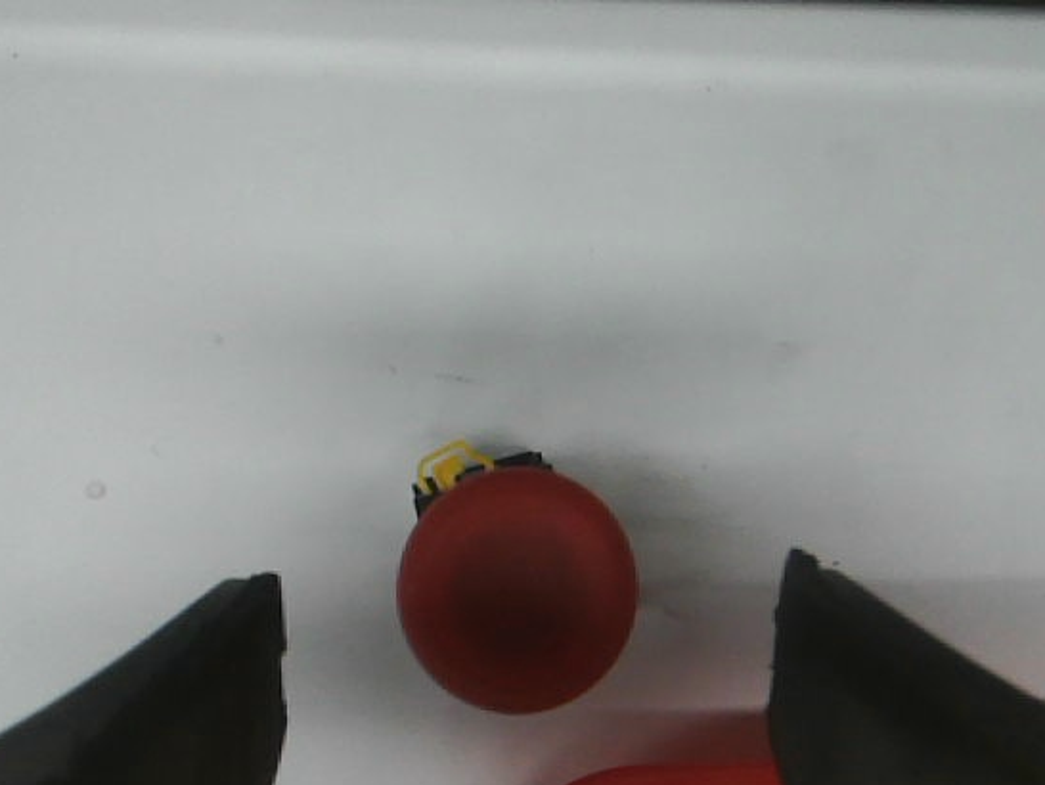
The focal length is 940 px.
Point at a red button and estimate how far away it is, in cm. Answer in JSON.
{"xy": [519, 573], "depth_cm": 15.0}
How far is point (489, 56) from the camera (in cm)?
22.9
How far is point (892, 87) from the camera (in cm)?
23.9
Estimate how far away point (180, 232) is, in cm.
22.0
